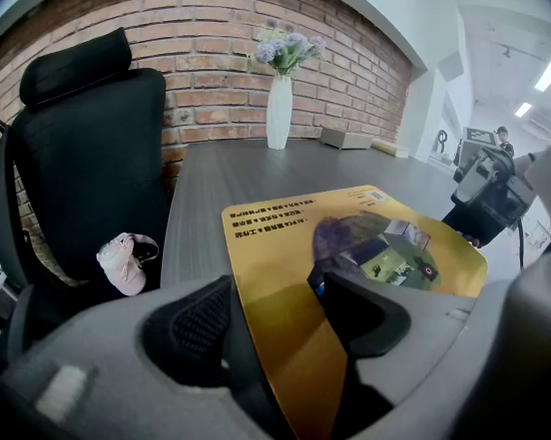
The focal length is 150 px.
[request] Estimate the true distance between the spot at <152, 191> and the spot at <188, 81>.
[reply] Best guess: 14.0 in.
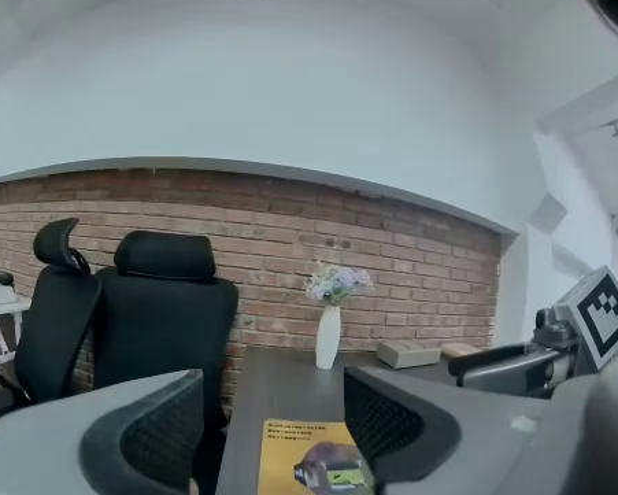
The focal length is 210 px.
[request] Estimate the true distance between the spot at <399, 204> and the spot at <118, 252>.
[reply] Best guess: 45.0 in.
